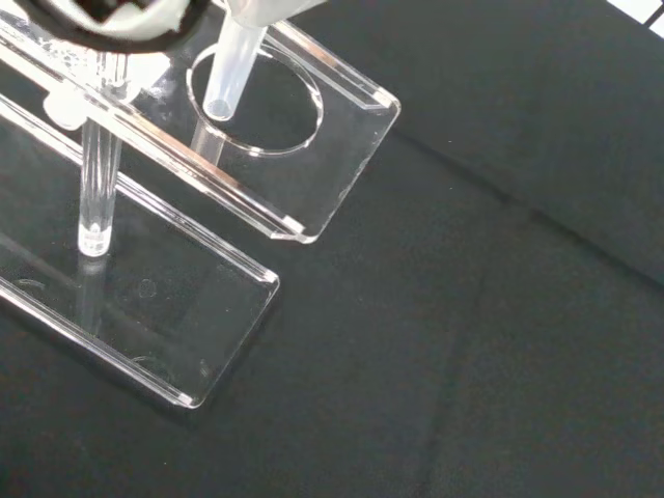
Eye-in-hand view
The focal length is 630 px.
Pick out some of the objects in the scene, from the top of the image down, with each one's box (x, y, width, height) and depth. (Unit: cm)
- clear acrylic rack: [0, 0, 399, 408]; 36.4 cm
- clear plastic test tube: [78, 53, 50, 204]; 27.4 cm

